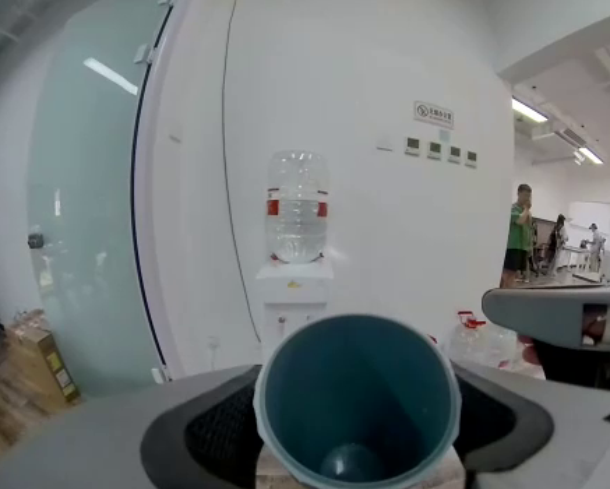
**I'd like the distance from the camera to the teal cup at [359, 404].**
3.8 inches.

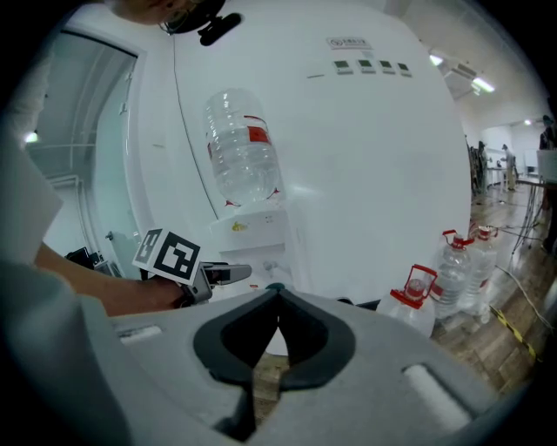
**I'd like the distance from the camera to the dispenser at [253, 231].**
15.3 inches.

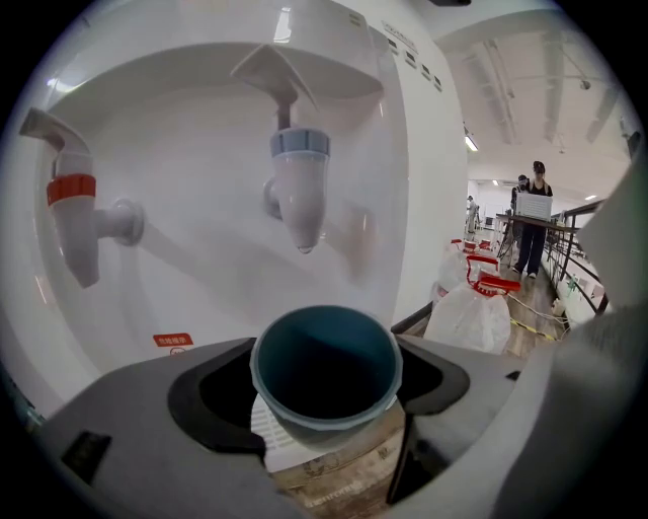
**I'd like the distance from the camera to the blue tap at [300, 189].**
2.3 inches.

